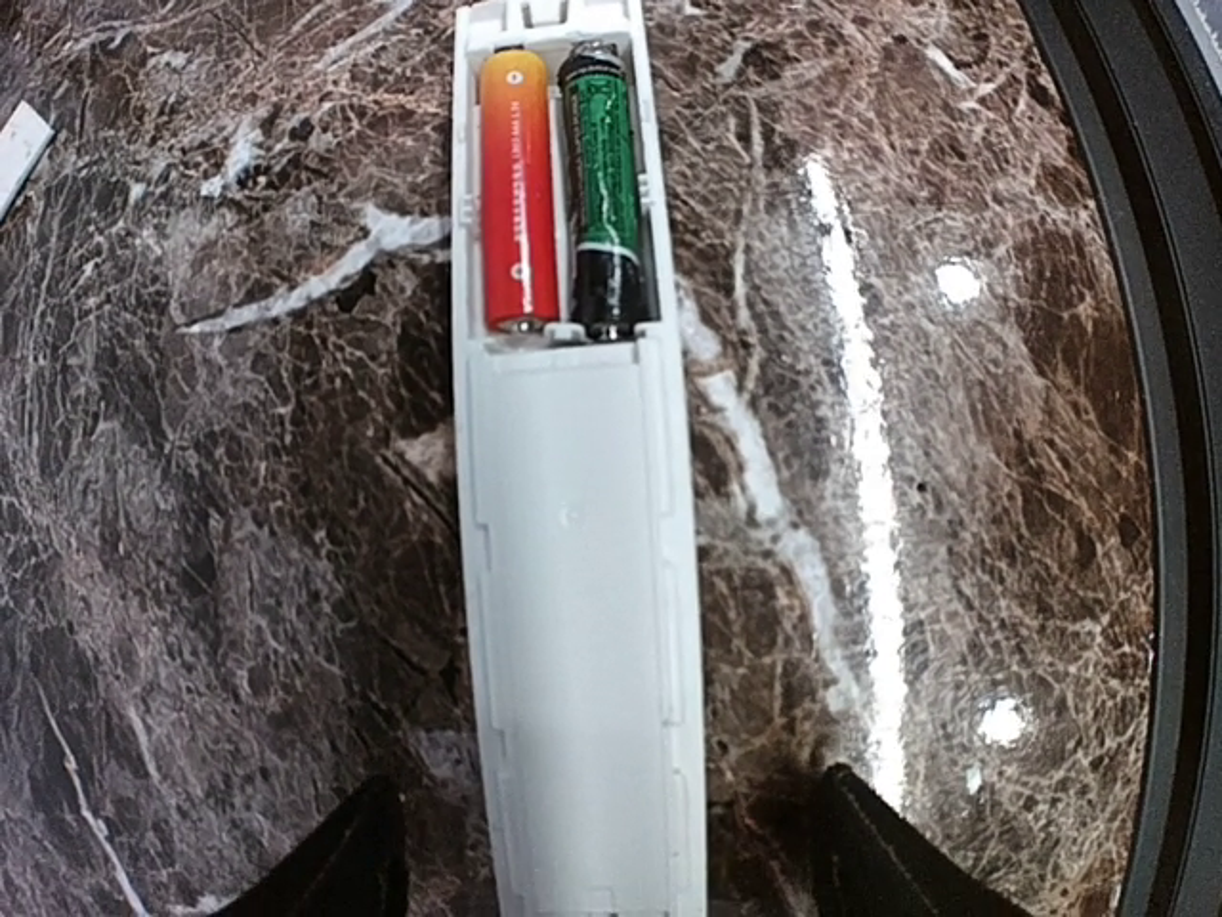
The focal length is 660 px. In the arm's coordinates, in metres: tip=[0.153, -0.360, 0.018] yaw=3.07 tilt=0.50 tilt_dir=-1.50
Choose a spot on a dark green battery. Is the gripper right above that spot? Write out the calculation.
Dark green battery: pixel (604, 195)
Where the gripper would land: (611, 808)
Offset right in the picture ≈ 0.002 m
Offset up in the picture ≈ 0.087 m
Picture right, in the arm's axes = (cos(yaw), sin(yaw)) = (cos(3.07), sin(3.07)) = (-0.997, 0.072)
Picture up, in the arm's axes = (-sin(yaw), cos(yaw)) = (-0.072, -0.997)
Move = offset right * picture right + offset up * picture up = 0.002 * (-0.997, 0.072) + 0.087 * (-0.072, -0.997) = (-0.008, -0.087) m
New position = tip + move = (0.153, -0.360) + (-0.008, -0.087) = (0.145, -0.447) m
Distance to move = sqrt((-0.008)^2 + (-0.087)^2) = 0.087 m
Lined up (within 0.02 m)? 0.087 >= 0.02, so no
